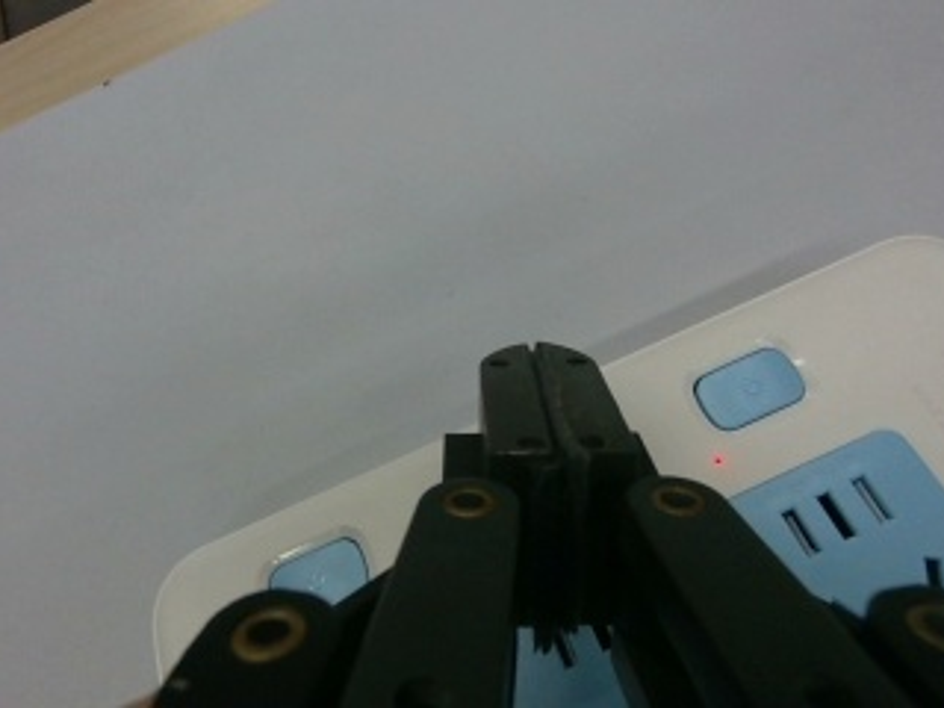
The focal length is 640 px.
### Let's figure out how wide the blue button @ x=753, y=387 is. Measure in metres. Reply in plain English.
The span of the blue button @ x=753, y=387 from edge to edge is 0.011 m.

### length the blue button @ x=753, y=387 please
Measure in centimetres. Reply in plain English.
Physically, the blue button @ x=753, y=387 is about 1.9 cm in length.

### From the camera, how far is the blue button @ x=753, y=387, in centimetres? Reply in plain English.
From where the picture was taken, the blue button @ x=753, y=387 is about 11.4 cm away.

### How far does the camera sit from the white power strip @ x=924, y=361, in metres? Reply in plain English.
The depth of the white power strip @ x=924, y=361 is 0.112 m.

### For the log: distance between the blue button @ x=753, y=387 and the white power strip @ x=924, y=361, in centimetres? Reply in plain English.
The white power strip @ x=924, y=361 lies at a distance from the blue button @ x=753, y=387 of about 3.0 cm.

